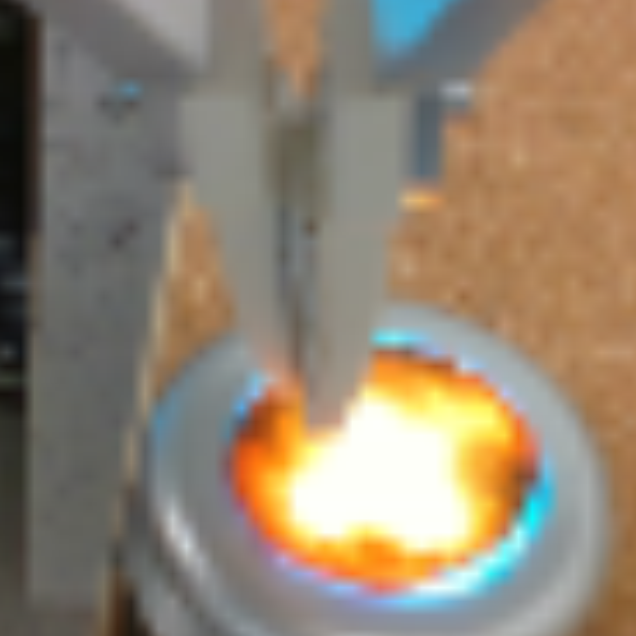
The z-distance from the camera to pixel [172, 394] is 20.7 centimetres.
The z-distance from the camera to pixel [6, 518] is 155.5 centimetres.
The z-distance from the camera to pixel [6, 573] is 151.3 centimetres.
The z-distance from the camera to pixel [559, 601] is 19.4 centimetres.
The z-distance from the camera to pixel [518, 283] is 28.2 centimetres.
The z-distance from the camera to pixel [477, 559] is 19.3 centimetres.
